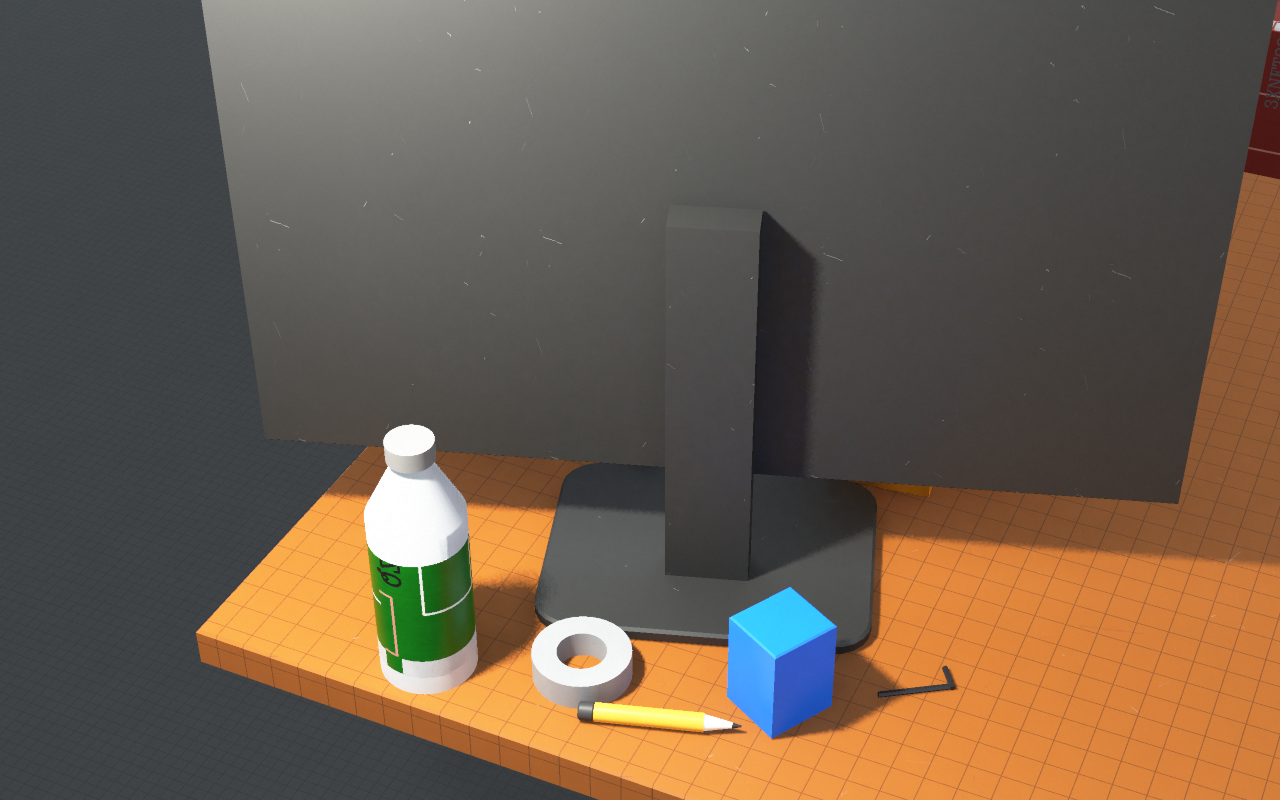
the bottle near (x=420, y=568), width
A: 0.03 m
B: 0.06 m
B
The bottle near (x=420, y=568) is how far from the camera?
A: 2.02 m
B: 1.21 m
B
Please report the distance between the lens and the monitor near (x=740, y=260).
A: 1.19 m
B: 0.56 m
C: 0.26 m
A
